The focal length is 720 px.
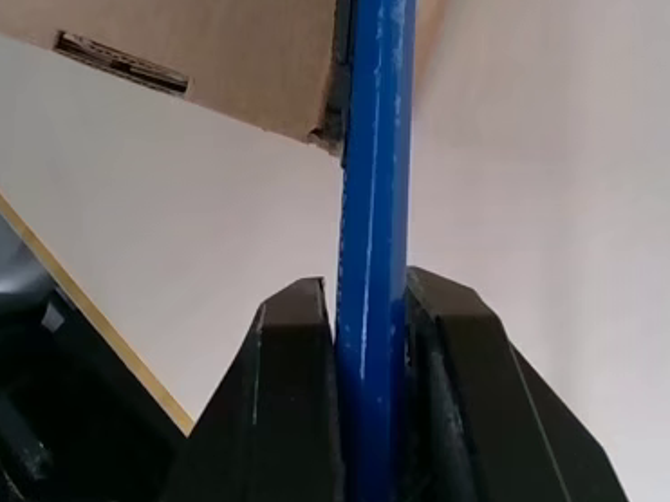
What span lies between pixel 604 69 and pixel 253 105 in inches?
3.39

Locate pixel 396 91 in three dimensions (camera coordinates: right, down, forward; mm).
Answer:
(7, -18, 81)

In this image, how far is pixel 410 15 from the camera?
0.272ft

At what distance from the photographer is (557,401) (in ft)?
0.23

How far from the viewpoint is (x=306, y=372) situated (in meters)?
0.07

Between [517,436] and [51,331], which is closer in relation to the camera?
[517,436]

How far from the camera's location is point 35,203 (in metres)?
0.25

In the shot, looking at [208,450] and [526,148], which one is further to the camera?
[526,148]

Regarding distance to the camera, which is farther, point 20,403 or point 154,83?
point 20,403

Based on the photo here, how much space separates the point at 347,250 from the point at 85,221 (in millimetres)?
185

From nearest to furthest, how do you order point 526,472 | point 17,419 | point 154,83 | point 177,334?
point 526,472, point 154,83, point 177,334, point 17,419

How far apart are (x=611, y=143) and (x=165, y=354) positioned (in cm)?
15.0

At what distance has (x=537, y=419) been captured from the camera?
0.07m

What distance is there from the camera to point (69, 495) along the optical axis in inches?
12.67

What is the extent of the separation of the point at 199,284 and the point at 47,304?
0.697ft

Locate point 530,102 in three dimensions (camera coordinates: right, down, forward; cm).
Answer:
(4.7, -3.6, 17.2)

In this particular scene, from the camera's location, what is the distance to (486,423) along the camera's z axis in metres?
0.07

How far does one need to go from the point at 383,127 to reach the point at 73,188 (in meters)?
0.19

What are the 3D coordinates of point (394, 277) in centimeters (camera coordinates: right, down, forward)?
(0.6, 0.3, 7.7)

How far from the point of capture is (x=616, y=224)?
0.17m

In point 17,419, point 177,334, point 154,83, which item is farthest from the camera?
point 17,419

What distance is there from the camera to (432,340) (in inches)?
2.94

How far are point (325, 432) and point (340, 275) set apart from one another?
1.9 centimetres
